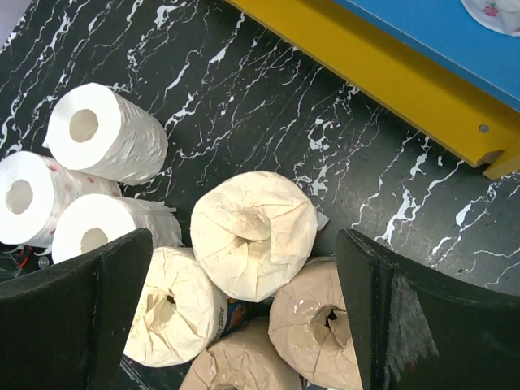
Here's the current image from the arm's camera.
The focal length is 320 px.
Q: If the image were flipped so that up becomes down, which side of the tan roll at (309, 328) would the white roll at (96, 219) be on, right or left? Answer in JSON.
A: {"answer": "left"}
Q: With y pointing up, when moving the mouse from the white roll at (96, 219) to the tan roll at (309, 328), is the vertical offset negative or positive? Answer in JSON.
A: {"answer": "negative"}
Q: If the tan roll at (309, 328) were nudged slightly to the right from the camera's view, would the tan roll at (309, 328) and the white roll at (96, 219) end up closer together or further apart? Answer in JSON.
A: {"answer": "further apart"}
